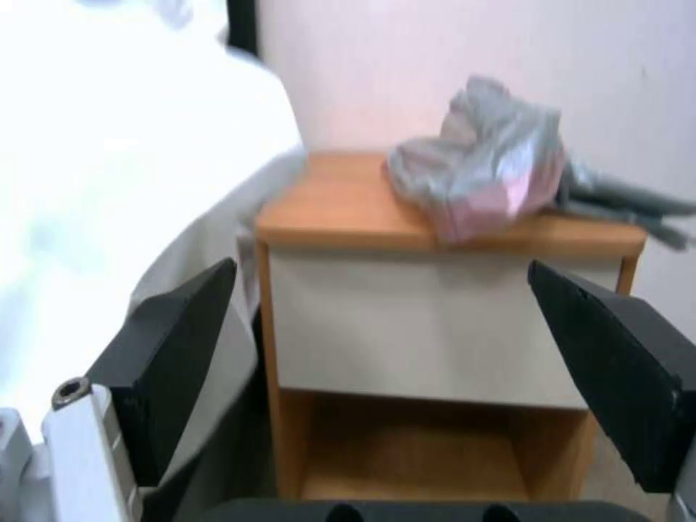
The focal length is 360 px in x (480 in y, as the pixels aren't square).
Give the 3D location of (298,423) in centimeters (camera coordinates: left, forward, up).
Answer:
(7.8, 54.1, -19.0)

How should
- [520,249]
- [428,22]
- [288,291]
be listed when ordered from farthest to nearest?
[428,22] > [288,291] > [520,249]

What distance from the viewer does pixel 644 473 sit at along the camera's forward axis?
0.244 feet

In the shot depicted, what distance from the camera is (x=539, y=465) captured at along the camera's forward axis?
0.520 metres

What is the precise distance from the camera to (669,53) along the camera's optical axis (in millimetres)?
565

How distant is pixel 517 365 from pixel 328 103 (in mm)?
451

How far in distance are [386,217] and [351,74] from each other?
13.27 inches

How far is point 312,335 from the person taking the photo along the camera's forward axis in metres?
0.397

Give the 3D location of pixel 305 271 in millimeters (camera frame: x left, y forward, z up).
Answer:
(46, 374, -10)

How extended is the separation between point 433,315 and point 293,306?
150mm

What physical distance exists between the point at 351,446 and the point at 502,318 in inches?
14.33

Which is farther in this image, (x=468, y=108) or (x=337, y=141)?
(x=337, y=141)

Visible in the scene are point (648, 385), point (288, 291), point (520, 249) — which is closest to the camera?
point (648, 385)

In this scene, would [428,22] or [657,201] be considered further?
[428,22]

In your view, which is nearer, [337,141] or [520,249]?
[520,249]

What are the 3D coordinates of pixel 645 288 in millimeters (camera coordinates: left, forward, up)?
(-580, 683, -44)

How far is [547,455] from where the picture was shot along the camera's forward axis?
1.620 ft

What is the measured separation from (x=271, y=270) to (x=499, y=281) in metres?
0.236

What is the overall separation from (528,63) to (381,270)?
432 mm

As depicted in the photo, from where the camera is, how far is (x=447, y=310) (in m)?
0.371

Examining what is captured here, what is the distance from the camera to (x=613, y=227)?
0.334 meters

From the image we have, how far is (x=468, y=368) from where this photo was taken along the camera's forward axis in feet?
1.280

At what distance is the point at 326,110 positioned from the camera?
0.644 meters
